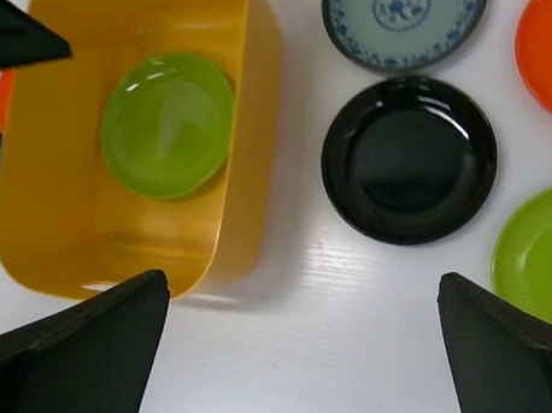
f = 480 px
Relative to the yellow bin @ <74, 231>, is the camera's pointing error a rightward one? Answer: yes
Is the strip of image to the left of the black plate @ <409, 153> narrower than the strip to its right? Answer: no
